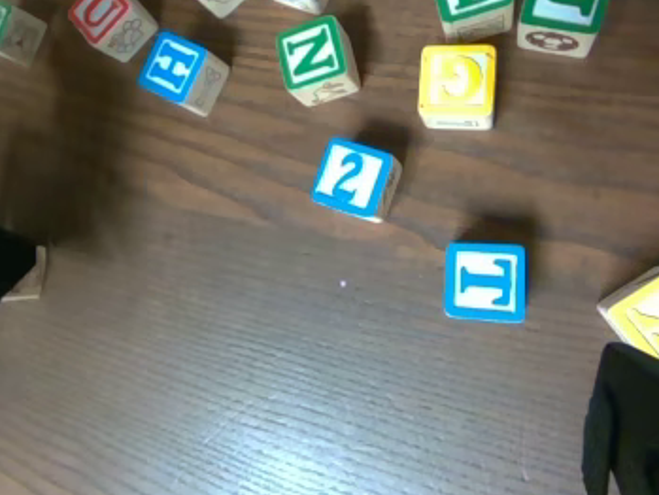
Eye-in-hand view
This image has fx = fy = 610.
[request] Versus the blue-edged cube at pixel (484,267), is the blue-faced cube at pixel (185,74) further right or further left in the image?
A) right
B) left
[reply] B
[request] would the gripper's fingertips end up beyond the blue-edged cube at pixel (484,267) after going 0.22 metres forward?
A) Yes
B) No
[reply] A
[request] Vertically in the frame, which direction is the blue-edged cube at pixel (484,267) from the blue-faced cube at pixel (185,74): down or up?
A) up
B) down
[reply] B
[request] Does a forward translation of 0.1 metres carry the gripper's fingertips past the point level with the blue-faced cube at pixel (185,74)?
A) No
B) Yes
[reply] A
